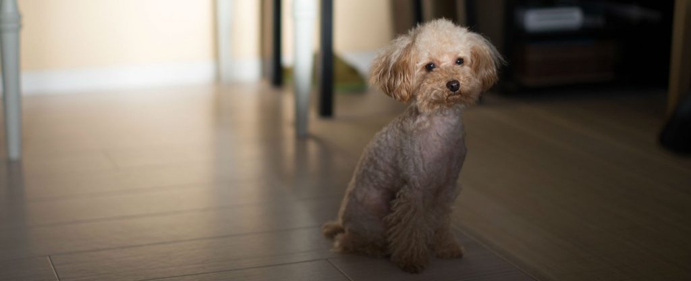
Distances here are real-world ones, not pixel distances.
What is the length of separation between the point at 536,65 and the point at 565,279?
1633mm

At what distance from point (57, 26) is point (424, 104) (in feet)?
6.50

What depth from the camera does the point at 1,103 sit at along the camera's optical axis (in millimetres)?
3148

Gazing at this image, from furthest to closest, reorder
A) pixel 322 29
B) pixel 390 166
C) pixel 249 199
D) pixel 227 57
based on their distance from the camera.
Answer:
pixel 227 57 → pixel 322 29 → pixel 249 199 → pixel 390 166

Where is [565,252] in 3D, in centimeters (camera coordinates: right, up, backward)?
(44, -22, -186)

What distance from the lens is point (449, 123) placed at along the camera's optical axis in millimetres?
1706

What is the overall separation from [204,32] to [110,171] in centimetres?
115

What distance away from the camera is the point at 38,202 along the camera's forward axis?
85.0 inches

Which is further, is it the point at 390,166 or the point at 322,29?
the point at 322,29

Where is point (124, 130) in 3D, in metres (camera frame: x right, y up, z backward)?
(-0.67, 0.03, -2.82)

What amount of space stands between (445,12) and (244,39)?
77 cm

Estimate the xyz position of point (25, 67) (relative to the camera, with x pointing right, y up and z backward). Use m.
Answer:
(-1.12, 0.26, -3.24)

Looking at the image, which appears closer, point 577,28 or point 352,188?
point 352,188

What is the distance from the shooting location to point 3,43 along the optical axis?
2350 mm

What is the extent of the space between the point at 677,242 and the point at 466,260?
0.45 meters

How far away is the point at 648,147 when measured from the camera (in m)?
2.62

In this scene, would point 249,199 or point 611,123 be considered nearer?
point 249,199

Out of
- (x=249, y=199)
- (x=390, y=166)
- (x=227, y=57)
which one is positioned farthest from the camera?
(x=227, y=57)

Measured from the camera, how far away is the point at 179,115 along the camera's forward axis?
2.99m

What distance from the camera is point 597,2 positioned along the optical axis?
349 centimetres

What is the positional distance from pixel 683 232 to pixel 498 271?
0.47 m

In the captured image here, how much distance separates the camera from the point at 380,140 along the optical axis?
1768mm

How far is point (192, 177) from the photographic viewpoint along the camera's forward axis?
7.76ft
